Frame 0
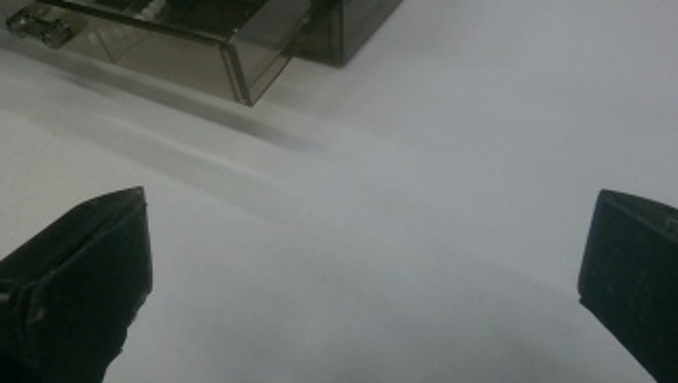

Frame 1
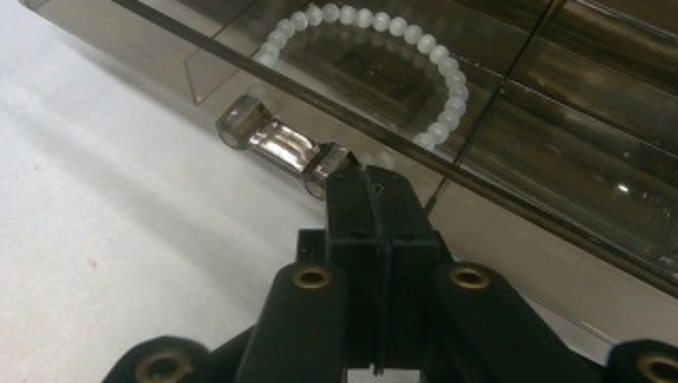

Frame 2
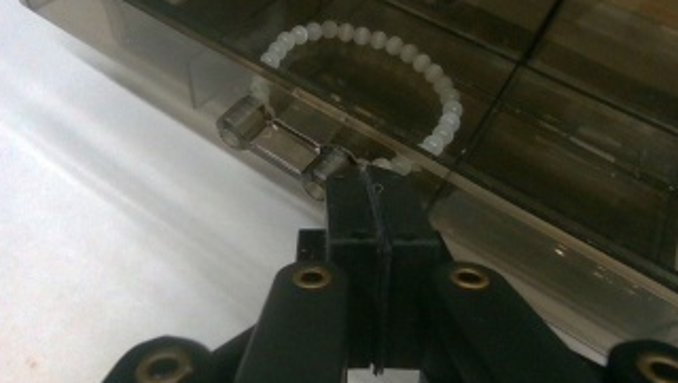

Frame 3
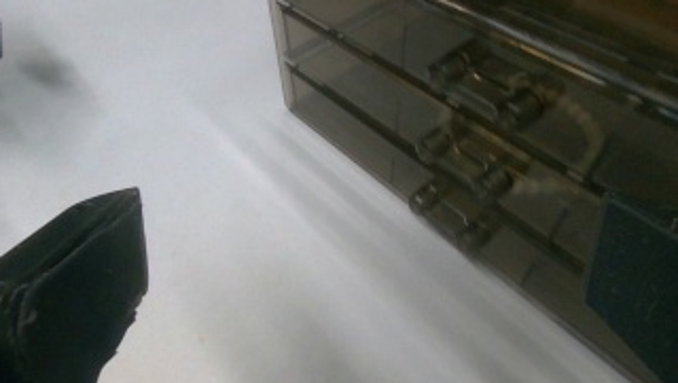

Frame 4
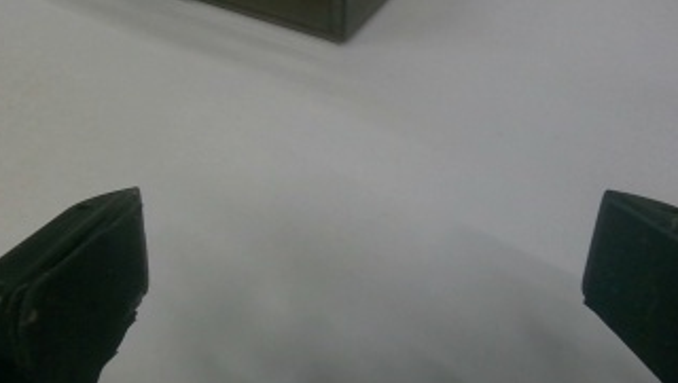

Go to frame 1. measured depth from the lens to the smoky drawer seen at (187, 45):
96 millimeters.
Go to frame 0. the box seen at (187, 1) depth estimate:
266 millimeters.
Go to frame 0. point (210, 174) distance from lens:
202 millimeters.
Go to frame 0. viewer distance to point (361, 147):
211 millimeters.
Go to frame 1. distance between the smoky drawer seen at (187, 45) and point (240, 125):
20 millimeters.
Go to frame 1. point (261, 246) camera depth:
146 millimeters.
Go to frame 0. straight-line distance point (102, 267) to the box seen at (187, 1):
242 millimeters.
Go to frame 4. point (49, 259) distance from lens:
61 millimeters.
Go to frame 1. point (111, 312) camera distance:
130 millimeters.
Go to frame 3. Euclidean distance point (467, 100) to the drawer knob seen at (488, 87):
7 millimeters.
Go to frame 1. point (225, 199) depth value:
154 millimeters.
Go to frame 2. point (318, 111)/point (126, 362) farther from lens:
Point (318, 111).
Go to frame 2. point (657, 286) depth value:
79 millimeters.
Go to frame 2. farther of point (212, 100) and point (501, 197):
Point (212, 100).
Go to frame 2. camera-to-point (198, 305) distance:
138 millimeters.
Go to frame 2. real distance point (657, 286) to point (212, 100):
110 millimeters.
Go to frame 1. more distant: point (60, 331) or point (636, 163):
Point (636, 163).
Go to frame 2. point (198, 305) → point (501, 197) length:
95 millimeters.
